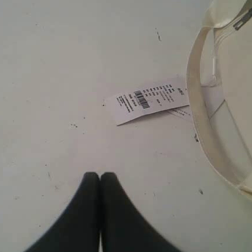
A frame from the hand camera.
1. How long is the white barcode label at (147, 100), as best you can tell? (in m) Roughly is fine.
about 0.10 meters
2. Can you tell how far the white barcode label at (147, 100) is from the camera? (in m) Roughly is fine.
about 0.35 meters
